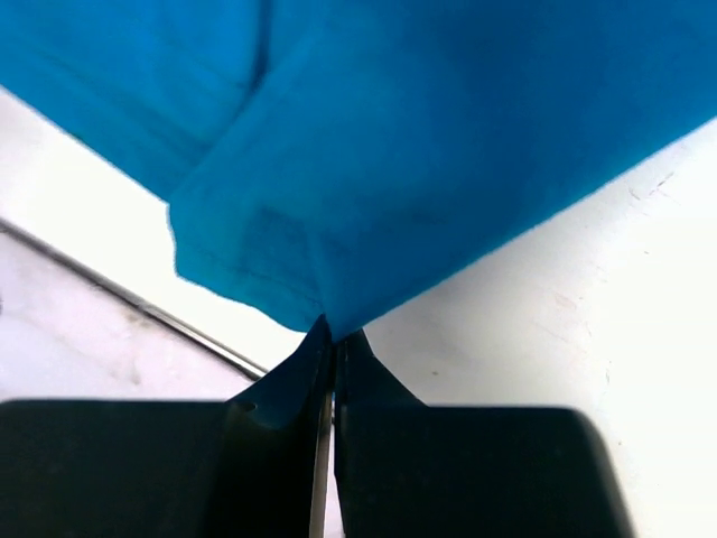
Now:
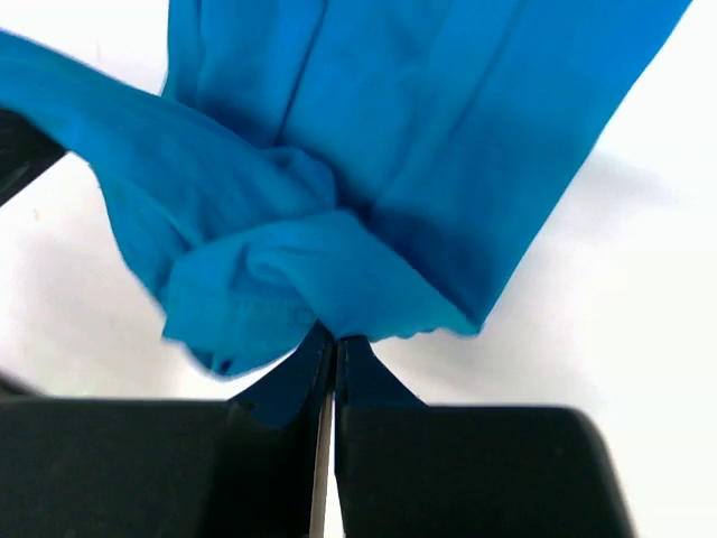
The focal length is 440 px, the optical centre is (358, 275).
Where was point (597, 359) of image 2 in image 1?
out of view
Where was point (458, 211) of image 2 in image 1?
out of view
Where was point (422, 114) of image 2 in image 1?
out of view
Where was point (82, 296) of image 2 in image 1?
out of view
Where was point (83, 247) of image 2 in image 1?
out of view
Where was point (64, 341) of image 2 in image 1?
out of view
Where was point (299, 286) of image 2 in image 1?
moved
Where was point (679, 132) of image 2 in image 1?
out of view
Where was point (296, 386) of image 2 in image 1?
on the gripper
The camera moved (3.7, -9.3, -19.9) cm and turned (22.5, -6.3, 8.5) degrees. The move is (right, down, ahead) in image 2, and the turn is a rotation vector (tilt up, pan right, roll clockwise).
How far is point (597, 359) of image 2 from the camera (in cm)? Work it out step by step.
Match in image 1: out of view, so can't triangulate
Depth ≈ 24.4 cm
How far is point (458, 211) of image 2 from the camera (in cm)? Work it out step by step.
Match in image 1: out of view, so can't triangulate
Depth ≈ 22.2 cm
